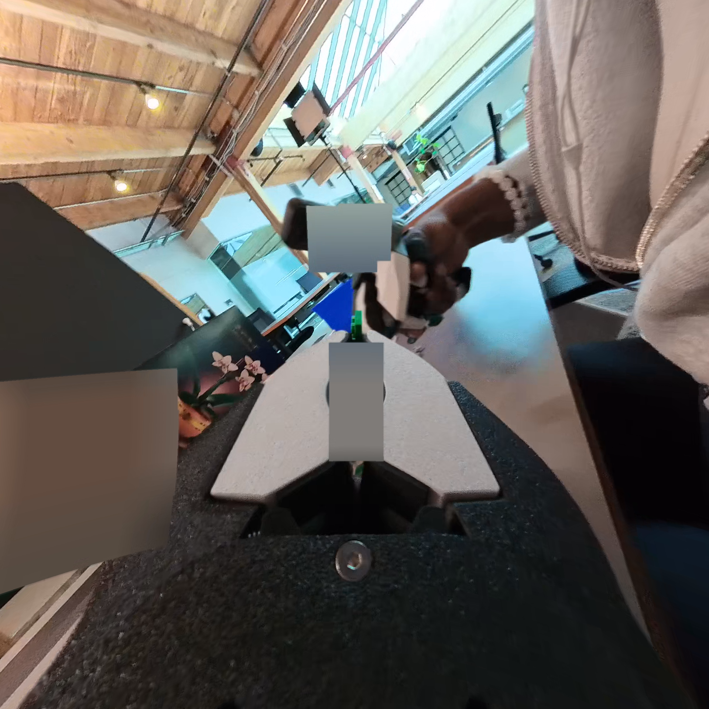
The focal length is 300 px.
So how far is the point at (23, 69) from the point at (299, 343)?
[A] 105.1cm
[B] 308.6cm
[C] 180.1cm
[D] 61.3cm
B
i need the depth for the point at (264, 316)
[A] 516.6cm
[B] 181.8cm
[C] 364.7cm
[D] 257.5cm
C
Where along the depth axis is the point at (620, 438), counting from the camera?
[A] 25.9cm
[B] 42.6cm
A
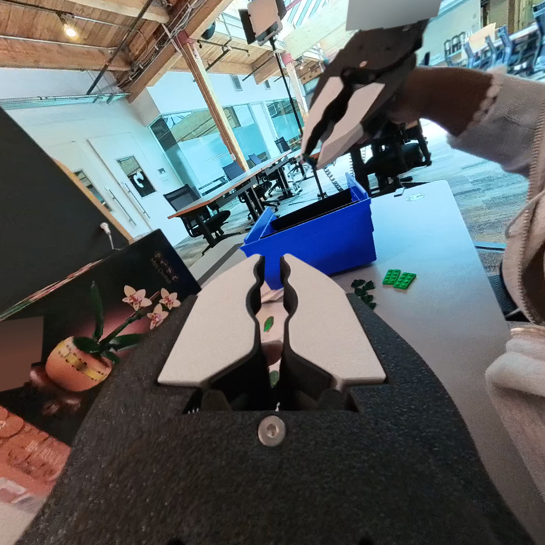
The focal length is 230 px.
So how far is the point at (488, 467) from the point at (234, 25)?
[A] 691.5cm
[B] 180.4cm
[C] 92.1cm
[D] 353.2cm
A
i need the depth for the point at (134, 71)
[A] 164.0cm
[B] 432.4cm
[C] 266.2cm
B
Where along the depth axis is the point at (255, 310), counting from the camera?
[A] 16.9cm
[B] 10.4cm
B
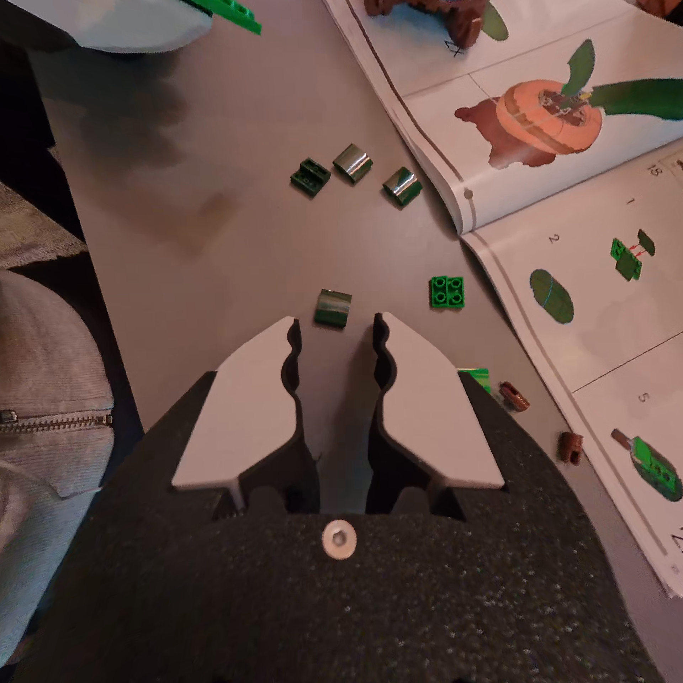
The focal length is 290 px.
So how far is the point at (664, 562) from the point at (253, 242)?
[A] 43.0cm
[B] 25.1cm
B
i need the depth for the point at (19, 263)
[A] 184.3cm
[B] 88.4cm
B
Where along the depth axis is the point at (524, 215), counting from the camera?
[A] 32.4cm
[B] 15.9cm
B
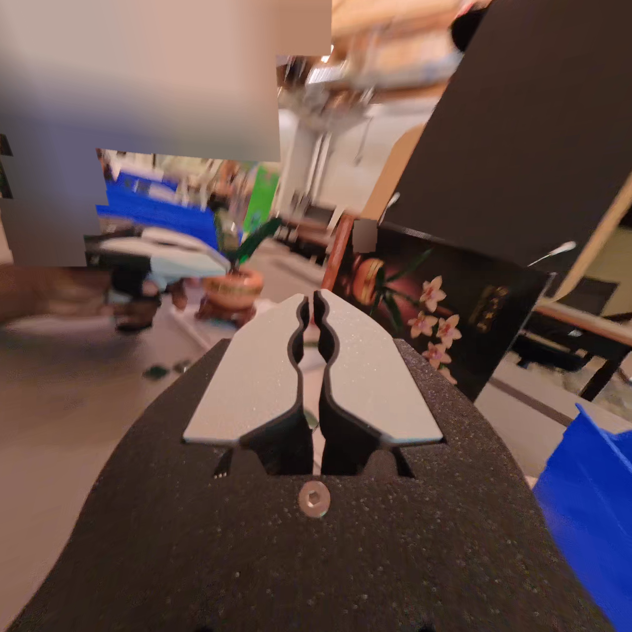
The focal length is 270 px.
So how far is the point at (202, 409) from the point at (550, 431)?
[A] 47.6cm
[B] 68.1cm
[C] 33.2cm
A
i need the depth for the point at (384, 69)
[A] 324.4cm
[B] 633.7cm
A
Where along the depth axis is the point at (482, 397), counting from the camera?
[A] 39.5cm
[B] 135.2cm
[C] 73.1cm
A
